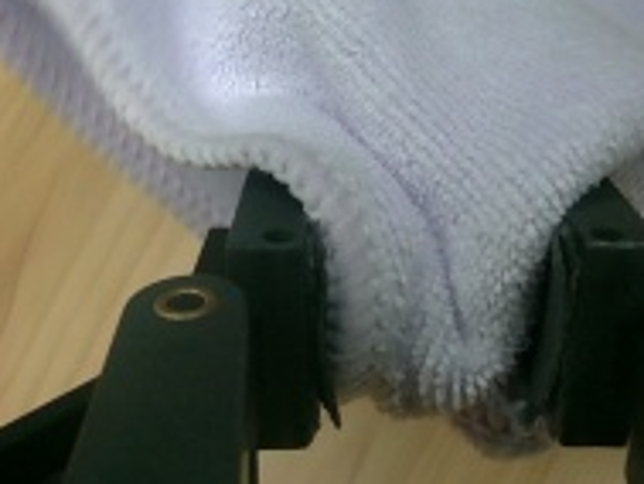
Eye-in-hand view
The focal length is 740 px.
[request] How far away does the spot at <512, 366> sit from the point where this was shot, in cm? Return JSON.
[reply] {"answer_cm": 8.9}
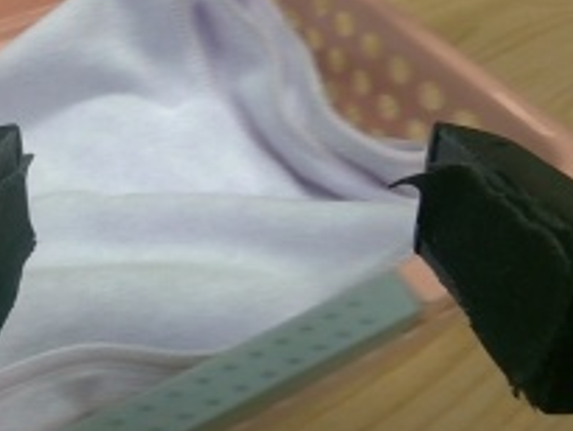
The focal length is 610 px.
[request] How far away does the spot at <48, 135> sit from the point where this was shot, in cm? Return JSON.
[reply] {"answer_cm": 22.7}
